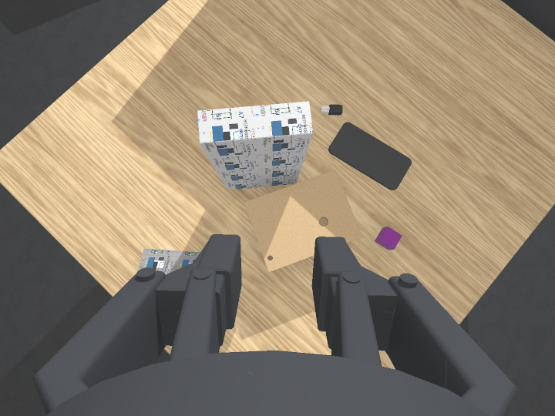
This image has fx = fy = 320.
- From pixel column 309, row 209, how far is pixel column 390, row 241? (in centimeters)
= 16.6
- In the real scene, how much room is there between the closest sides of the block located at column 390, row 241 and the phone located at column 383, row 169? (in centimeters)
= 7.6
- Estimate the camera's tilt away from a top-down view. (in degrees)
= 9
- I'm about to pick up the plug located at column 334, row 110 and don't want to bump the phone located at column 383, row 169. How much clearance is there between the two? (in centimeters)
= 1.9
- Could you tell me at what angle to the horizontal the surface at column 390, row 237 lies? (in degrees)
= 0
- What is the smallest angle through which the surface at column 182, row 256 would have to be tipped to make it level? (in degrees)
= 24
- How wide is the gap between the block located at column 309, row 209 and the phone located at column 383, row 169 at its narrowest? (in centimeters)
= 4.9
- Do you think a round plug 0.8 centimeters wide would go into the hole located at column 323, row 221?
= Yes.
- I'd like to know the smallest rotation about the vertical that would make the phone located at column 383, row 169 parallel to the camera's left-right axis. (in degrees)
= 32
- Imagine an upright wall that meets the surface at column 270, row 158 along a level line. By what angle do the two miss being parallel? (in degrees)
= 0
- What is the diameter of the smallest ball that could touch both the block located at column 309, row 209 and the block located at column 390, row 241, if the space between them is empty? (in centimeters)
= 4.4
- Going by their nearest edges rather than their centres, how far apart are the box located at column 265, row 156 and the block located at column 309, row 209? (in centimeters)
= 1.4
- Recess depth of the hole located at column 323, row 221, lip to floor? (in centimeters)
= 0.7
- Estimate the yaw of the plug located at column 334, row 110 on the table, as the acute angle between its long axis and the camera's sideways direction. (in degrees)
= 2
